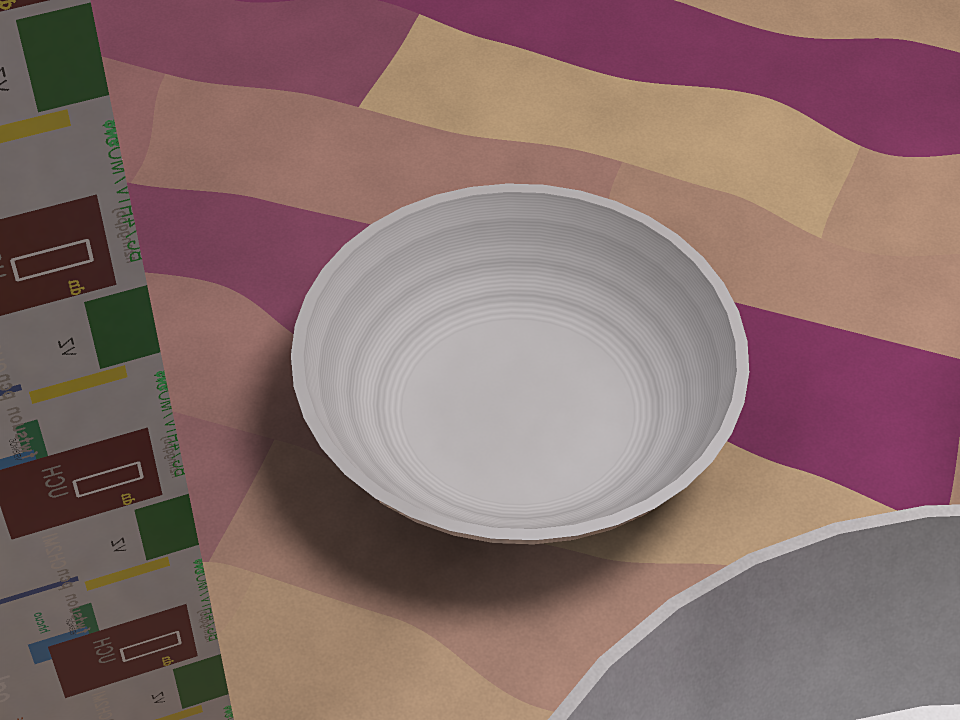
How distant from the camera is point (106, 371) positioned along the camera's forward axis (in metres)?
0.30

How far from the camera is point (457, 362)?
49.0 centimetres

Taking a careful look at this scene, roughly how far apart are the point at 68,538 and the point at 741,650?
0.15 metres

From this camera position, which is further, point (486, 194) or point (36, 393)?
point (486, 194)

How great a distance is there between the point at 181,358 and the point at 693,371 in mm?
133

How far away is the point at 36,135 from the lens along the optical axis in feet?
0.84

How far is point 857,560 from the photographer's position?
1.352ft

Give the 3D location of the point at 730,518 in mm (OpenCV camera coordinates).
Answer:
(62, 39, 465)

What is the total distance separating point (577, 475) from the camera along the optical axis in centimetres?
46.8

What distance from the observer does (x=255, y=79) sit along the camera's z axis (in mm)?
562

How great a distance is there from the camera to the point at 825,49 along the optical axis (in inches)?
22.53

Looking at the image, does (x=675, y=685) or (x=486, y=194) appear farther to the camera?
(x=486, y=194)

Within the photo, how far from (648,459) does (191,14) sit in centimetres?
21.7

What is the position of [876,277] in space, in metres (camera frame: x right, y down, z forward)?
(0.108, -0.022, 0.515)

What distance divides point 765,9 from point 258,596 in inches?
10.00

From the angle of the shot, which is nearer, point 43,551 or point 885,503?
point 43,551

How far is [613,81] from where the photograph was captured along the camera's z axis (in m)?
0.56
